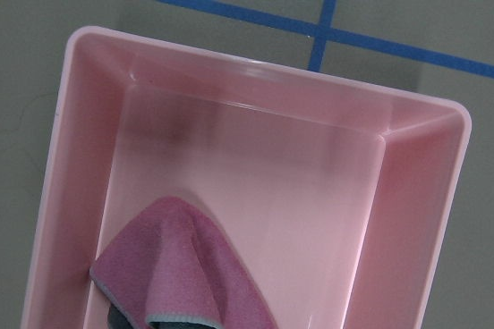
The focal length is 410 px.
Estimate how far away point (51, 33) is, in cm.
33.9
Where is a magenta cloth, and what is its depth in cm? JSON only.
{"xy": [168, 268], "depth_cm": 29.8}
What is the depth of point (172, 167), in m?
0.347
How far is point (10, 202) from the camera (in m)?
0.352
